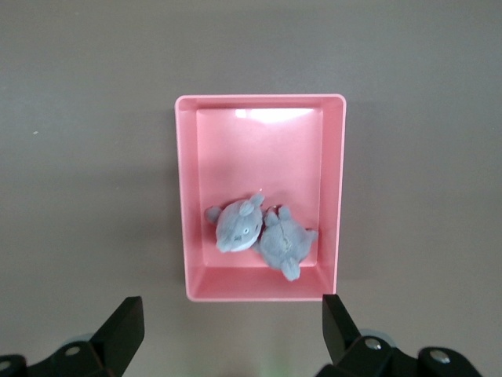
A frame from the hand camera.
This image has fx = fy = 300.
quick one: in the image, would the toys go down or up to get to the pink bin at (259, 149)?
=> up
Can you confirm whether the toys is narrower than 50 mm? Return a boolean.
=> false
